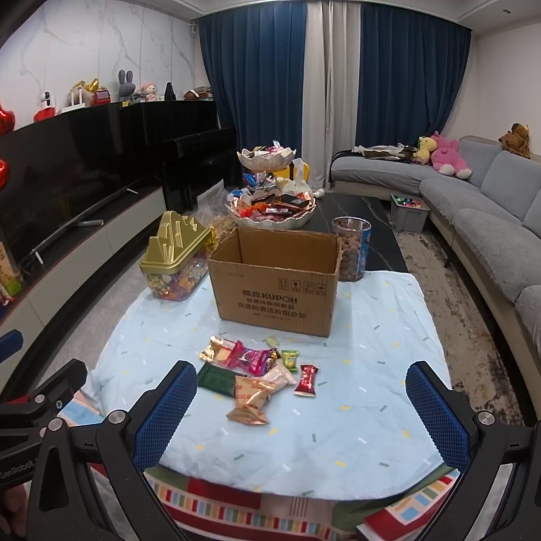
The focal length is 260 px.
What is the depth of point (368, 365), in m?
0.439
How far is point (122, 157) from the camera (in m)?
1.420
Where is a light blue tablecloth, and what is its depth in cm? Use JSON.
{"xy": [361, 416], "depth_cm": 35.9}
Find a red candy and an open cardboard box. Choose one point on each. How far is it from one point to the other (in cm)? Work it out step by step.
Red candy: pixel (306, 379), depth ≈ 40.1 cm
Open cardboard box: pixel (279, 281), depth ≈ 43.0 cm
Offset across the image ≈ 16.7 cm
Depth offset = 43.0 - 40.1 = 2.9 cm
Total distance = √(offset across the image² + depth offset²) = √(16.7² + 2.9²) = 16.9 cm
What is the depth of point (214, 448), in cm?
31.0
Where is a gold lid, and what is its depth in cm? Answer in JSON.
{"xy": [174, 259], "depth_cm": 53.0}
